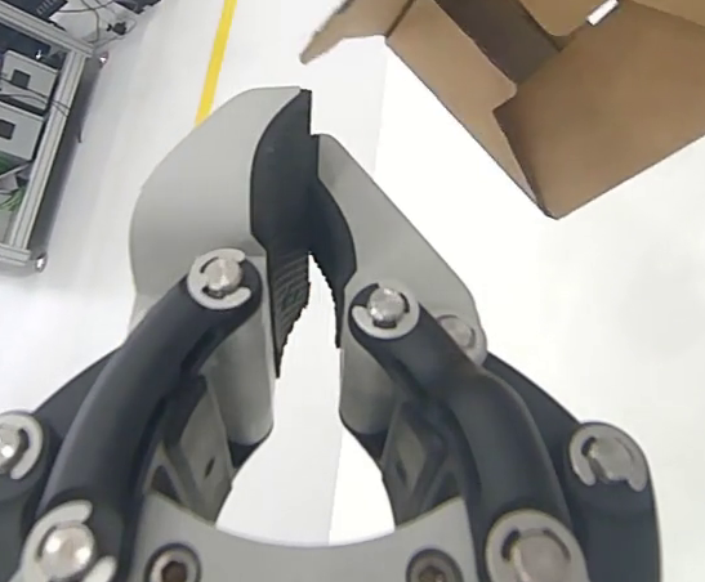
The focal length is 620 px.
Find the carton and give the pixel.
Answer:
[630,0]

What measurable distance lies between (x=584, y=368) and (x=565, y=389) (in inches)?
0.83

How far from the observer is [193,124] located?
2.204 meters

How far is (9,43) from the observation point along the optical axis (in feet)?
9.361

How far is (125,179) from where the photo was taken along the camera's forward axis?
248.5cm

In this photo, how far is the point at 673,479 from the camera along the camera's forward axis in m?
0.435

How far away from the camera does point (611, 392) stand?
0.469 m

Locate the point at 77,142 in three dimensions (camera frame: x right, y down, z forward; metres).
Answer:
(-1.387, -0.725, 2.939)

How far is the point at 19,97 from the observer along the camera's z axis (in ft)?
8.885

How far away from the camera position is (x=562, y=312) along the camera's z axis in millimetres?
498

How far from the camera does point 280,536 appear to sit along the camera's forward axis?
5.233ft

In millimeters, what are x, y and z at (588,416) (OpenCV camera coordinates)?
(166, 86, 477)
